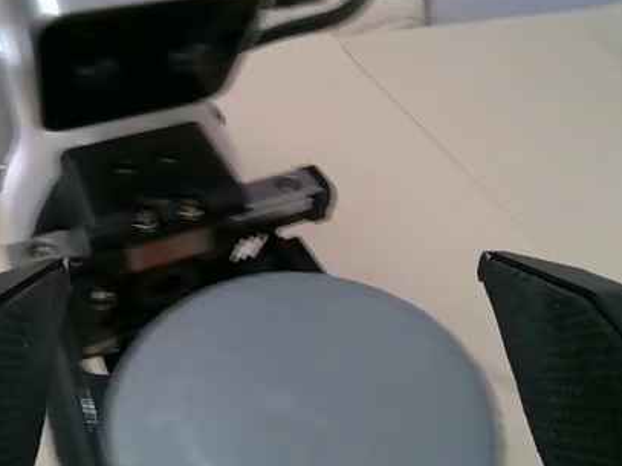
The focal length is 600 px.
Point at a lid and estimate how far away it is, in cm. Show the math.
Pixel: (301, 394)
Opposite edges: (101, 431), (500, 431)
Span in pixels = 500 − 101 = 399 px
Actual span ≈ 5.4 cm
Depth = focal length × actual span / span in pixels = 600 × 5.4 / 399 = 8.1 cm
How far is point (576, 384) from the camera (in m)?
0.075
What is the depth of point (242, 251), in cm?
14.7
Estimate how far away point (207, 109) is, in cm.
15.1
